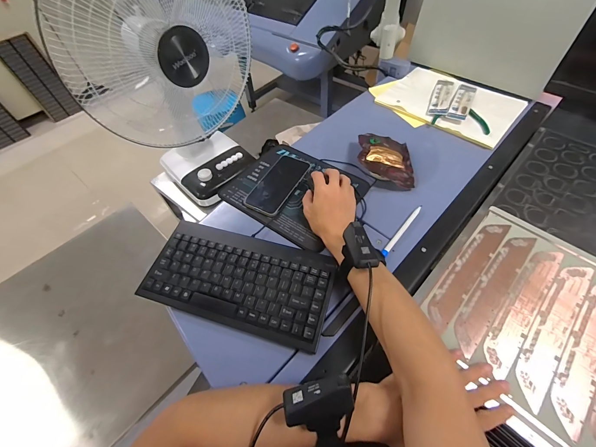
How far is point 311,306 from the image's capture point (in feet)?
1.31

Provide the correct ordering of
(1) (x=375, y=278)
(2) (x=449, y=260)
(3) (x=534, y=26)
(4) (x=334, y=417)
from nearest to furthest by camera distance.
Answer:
(4) (x=334, y=417) < (1) (x=375, y=278) < (2) (x=449, y=260) < (3) (x=534, y=26)

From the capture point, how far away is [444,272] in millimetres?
445

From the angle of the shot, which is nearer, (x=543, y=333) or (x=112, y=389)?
(x=543, y=333)

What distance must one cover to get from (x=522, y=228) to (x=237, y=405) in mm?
533

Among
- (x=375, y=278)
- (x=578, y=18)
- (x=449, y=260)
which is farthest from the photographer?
(x=578, y=18)

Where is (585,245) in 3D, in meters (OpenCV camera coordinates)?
(0.487, 0.038, 0.463)

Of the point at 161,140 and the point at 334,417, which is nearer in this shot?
the point at 334,417

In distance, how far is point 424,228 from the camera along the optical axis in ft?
1.63

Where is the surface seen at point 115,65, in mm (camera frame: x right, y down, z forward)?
(-426, -367, 637)

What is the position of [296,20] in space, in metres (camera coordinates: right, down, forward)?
(-0.005, -0.991, 1.332)

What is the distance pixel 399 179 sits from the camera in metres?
0.55

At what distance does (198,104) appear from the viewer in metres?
0.79

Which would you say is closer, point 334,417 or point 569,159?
point 334,417

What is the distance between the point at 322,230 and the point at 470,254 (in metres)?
0.25

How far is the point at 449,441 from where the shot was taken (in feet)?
0.76

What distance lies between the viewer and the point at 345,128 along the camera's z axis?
676 mm

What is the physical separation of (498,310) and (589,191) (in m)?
0.34

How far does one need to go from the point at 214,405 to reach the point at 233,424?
0.03 meters

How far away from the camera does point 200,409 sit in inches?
11.79

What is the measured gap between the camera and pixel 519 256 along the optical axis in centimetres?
45.5

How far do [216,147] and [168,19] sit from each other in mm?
404

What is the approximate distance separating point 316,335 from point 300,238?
17.4cm
